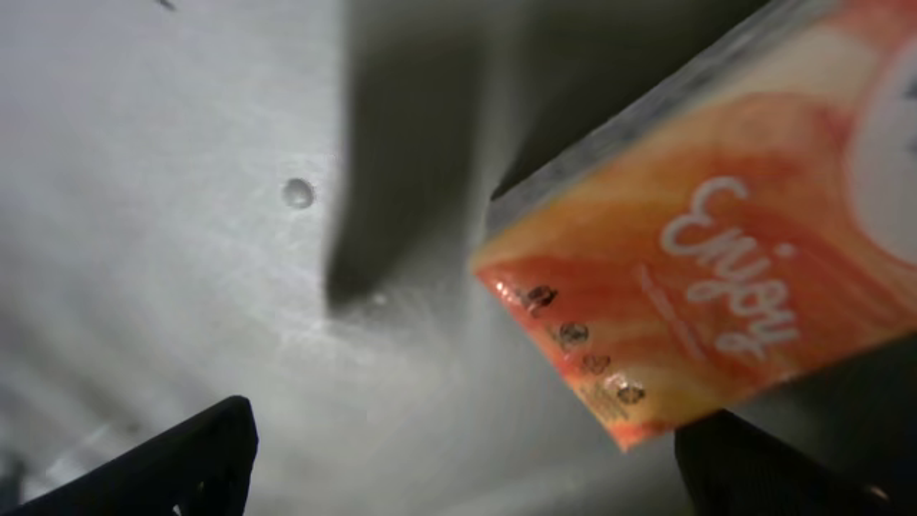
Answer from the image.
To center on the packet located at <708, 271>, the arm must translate right.
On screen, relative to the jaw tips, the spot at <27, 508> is lower.
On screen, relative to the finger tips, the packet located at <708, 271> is higher.
